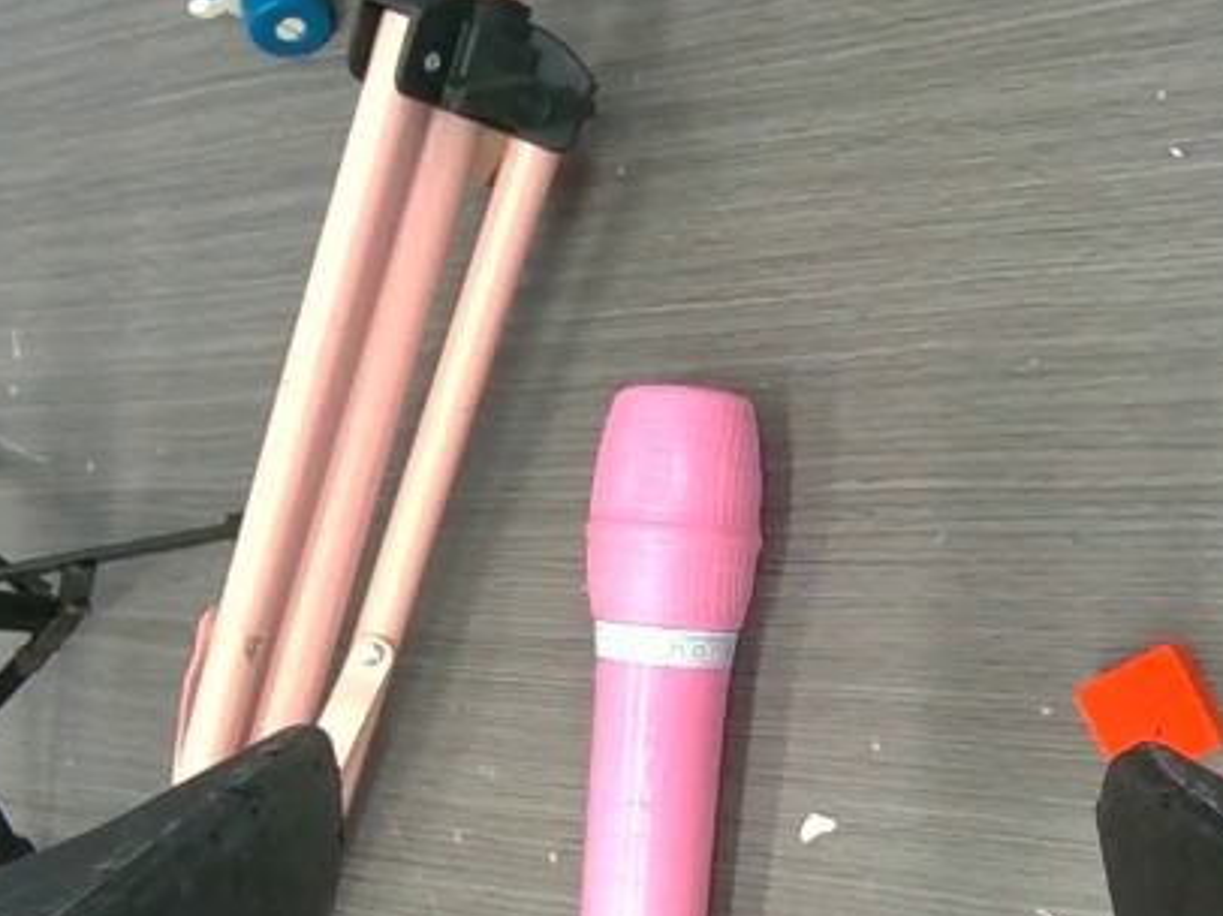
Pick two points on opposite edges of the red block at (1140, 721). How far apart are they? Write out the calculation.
True size ≈ 2.6 cm
Opposite edges: (1098, 743), (1209, 687)
Size in the image = √((1209 - 1098)² + (743 - 687)²) = 124 px
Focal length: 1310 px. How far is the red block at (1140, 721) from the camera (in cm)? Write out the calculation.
Depth = focal length · true size / size in the image = 1310 · 2.6 / 124 = 27.5 cm
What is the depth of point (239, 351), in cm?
44.3
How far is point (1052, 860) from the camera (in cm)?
31.6
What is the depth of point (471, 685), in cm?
39.3
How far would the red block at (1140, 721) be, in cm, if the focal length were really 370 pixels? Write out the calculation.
Depth = focal length · true size / size in the image = 370 · 2.6 / 124 = 7.8 cm
